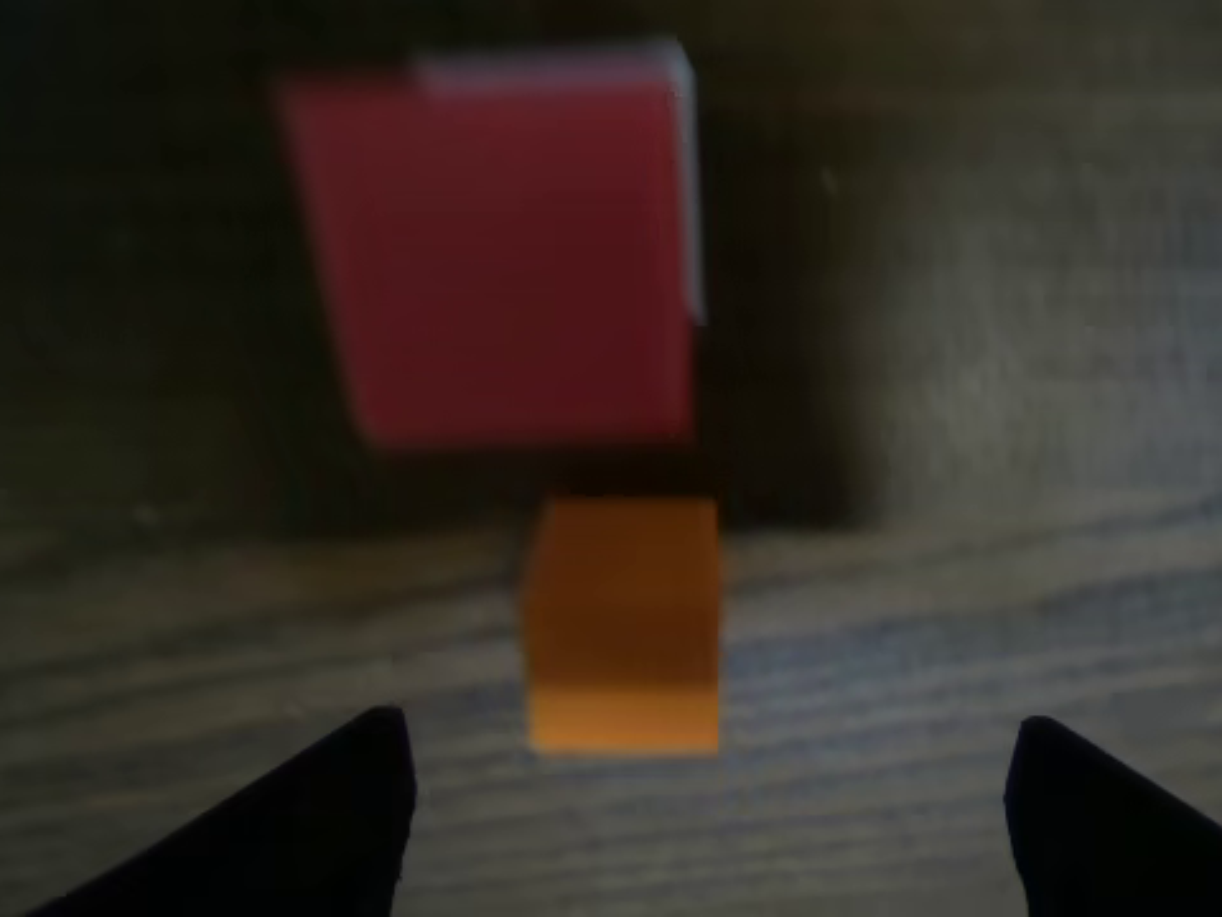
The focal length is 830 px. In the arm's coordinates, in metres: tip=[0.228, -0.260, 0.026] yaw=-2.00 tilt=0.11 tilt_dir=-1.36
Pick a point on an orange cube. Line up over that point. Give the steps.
Orange cube: pixel (625, 576)
Going straight down, the gripper lands at: (699, 706)
Gap right in the image: about -0.009 m
Gap up in the image: about 0.015 m
Image right, in the arm's axes = (cos(yaw), sin(yaw)) = (cos(-2.00), sin(-2.00)) = (-0.416, -0.909)
Image up, in the arm's axes = (-sin(yaw), cos(yaw)) = (0.909, -0.416)
Move = gap right * image right + gap up * image up = -0.009 * (-0.416, -0.909) + 0.015 * (0.909, -0.416) = (0.017, 0.002) m
Goal = tip + move = (0.228, -0.260) + (0.017, 0.002) = (0.245, -0.258) m
Distance to move = sqrt(0.017^2 + 0.002^2) = 0.017 m
Lined up to begin with (within 0.02 m)? 0.017 < 0.02, so yes
